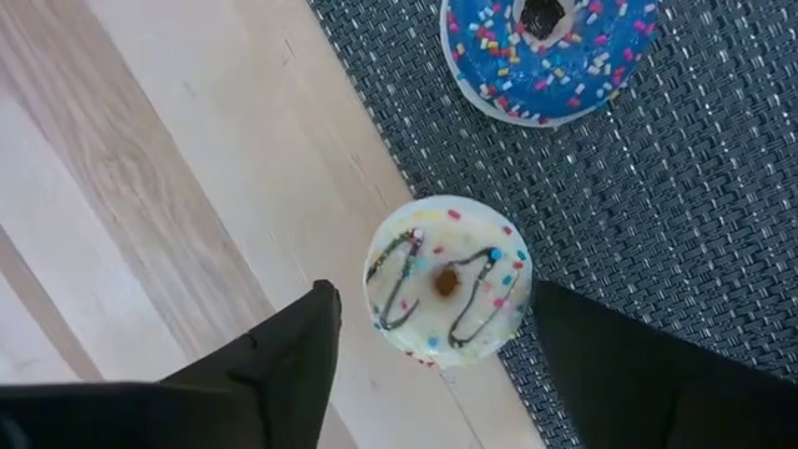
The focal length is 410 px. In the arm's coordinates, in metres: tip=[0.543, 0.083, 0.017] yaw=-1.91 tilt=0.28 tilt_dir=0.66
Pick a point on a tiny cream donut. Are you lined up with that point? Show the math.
Tiny cream donut: pixel (447, 281)
Going straight down, the gripper lands at: (442, 292)
Offset right in the picture ≈ 0.001 m
Offset up in the picture ≈ 0.003 m
Picture right, in the arm's axes = (cos(yaw), sin(yaw)) = (cos(-1.91), sin(-1.91)) = (-0.333, -0.943)
Picture up, in the arm's axes = (-sin(yaw), cos(yaw)) = (0.943, -0.333)
Move = offset right × picture right + offset up × picture up = 0.001 × (-0.333, -0.943) + 0.003 × (0.943, -0.333) = (0.002, -0.002) m
Target = tip + move = (0.543, 0.083) + (0.002, -0.002) = (0.545, 0.081) m
Distance to move = √(0.002² + (-0.002)²) = 0.003 m
Lined up (within 0.02 m)? 0.003 < 0.02, so yes
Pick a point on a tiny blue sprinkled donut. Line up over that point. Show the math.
Tiny blue sprinkled donut: pixel (549, 50)
Going straight down, the gripper lands at: (442, 292)
Offset right in the picture ≈ 0.023 m
Offset up in the picture ≈ 0.061 m
Picture right, in the arm's axes = (cos(yaw), sin(yaw)) = (cos(-1.91), sin(-1.91)) = (-0.333, -0.943)
Picture up, in the arm's axes = (-sin(yaw), cos(yaw)) = (0.943, -0.333)
Move = offset right × picture right + offset up × picture up = 0.023 × (-0.333, -0.943) + 0.061 × (0.943, -0.333) = (0.050, -0.042) m
Target = tip + move = (0.543, 0.083) + (0.050, -0.042) = (0.593, 0.041) m
Distance to move = √(0.050² + (-0.042)²) = 0.065 m
Already lined up (within 0.02 m)? 0.065 ≥ 0.02, so no
